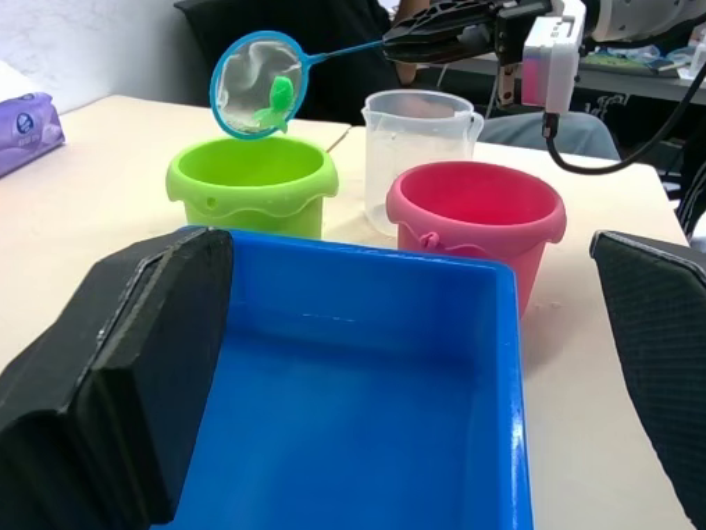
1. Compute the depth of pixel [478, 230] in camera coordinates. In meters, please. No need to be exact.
0.30 m
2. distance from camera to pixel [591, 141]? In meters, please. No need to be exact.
0.84 m
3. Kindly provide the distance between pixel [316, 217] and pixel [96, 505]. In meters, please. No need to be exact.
0.31 m
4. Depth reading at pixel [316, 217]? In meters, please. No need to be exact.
0.37 m
